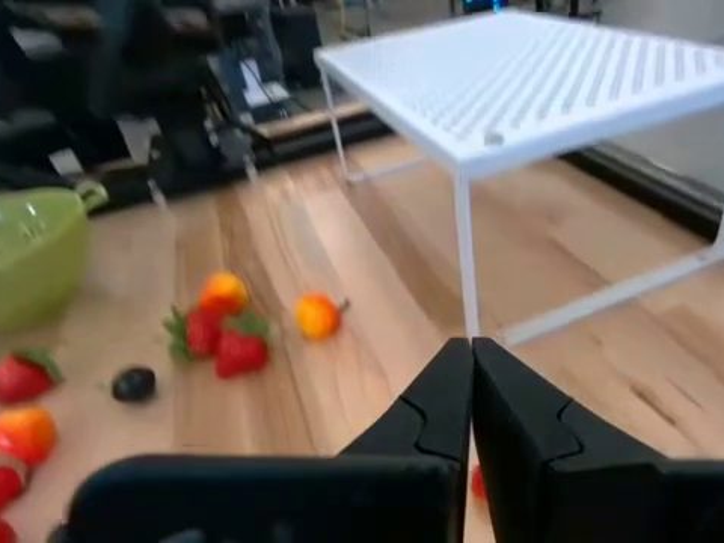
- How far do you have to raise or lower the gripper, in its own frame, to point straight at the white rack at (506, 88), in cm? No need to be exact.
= up by 6
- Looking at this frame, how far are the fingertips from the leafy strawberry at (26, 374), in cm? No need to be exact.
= 35
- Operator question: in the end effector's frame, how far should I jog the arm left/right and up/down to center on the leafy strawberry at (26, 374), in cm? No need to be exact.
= left by 28 / down by 12
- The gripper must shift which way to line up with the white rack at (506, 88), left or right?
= right
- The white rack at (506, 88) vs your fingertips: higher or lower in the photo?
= higher
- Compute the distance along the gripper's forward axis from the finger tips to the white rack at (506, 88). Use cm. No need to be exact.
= 24
